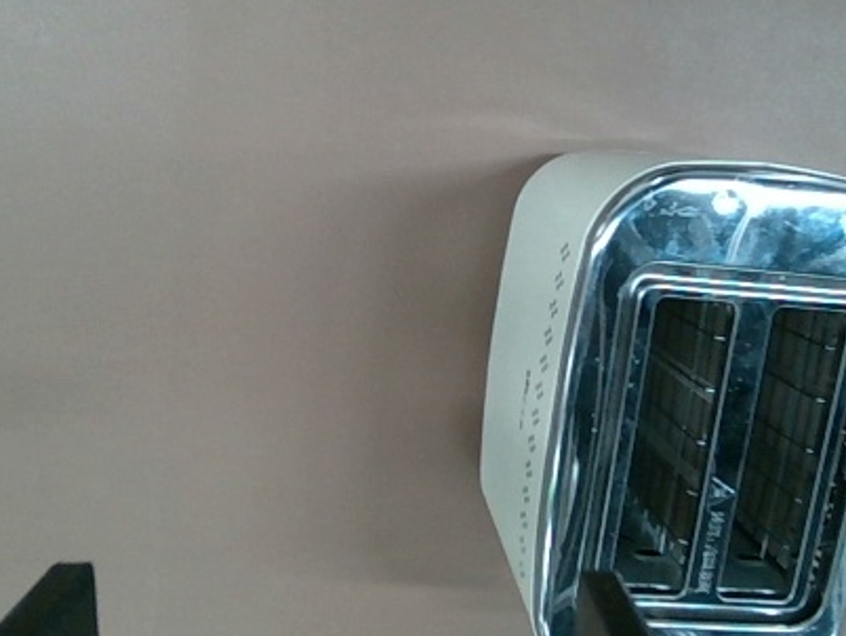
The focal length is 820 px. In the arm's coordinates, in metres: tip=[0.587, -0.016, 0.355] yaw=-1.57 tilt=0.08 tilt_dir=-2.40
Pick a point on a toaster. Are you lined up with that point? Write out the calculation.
Toaster: at (701, 338)
Spot straight below the gripper: (344, 288)
Error right in the image ≈ 0.163 m
Error up in the image ≈ 0.000 m
Image right, in the arm's axes = (cos(yaw), sin(yaw)) = (cos(-1.57), sin(-1.57)) = (0.001, -1.000)
Image up, in the arm's axes = (-sin(yaw), cos(yaw)) = (1.000, 0.001)
Move = error right × image right + error up × image up = 0.163 × (0.001, -1.000) + 0.000 × (1.000, 0.001) = (0.000, -0.163) m
Goal = tip + move = (0.587, -0.016) + (0.000, -0.163) = (0.587, -0.179) m
Length of the move = √(0.000² + (-0.163)²) = 0.163 m
Lined up (within 0.02 m)? 0.163 ≥ 0.02, so no
